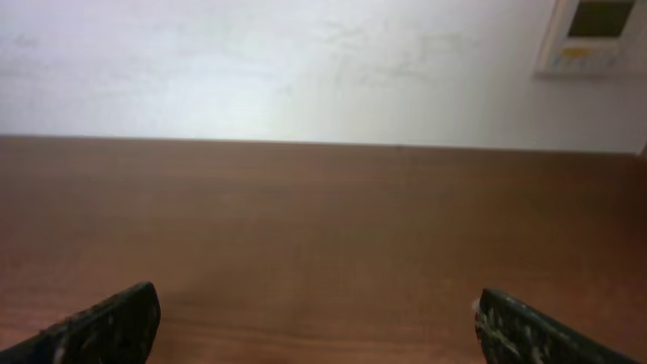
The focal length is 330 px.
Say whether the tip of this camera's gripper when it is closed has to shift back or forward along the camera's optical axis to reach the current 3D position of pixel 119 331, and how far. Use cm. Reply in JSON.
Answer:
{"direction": "back", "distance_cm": 1.8}

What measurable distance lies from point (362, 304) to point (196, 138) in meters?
0.480

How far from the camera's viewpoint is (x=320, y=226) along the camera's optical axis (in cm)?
40.5

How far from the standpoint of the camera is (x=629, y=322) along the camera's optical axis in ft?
0.950

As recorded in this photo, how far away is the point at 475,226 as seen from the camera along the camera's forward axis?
409 mm

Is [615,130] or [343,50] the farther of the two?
[615,130]

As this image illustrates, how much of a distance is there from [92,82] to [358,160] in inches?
19.79

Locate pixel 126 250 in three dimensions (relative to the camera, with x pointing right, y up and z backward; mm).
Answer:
(-216, -77, -363)

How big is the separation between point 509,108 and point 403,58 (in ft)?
0.699

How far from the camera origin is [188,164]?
0.547 metres

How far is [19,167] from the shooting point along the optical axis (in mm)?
532

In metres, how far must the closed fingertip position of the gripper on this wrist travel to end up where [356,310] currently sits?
0.220

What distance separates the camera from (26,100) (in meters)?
0.616

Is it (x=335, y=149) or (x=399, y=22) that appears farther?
(x=335, y=149)

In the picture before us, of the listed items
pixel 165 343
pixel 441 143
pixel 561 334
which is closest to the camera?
pixel 561 334

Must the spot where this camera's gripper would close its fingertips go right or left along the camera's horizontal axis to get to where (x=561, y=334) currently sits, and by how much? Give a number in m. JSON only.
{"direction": "right", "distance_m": 0.049}

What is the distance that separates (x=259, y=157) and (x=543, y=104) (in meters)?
0.508

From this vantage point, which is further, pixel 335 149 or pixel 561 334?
pixel 335 149

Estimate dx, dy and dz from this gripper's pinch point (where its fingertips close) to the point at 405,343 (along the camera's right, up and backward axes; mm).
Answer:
(70, -98, -174)

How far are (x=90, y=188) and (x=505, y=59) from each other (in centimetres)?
68.1

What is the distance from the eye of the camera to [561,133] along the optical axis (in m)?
0.599

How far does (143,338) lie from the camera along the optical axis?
87 millimetres

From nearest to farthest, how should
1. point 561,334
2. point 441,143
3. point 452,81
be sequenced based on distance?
point 561,334
point 452,81
point 441,143

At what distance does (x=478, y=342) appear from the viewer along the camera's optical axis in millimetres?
270

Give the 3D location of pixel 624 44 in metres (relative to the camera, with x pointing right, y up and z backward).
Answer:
(0.474, 0.213, -0.509)

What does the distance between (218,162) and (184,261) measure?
240mm

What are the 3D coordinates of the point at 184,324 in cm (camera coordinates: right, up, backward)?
(-11.8, -12.3, -28.2)
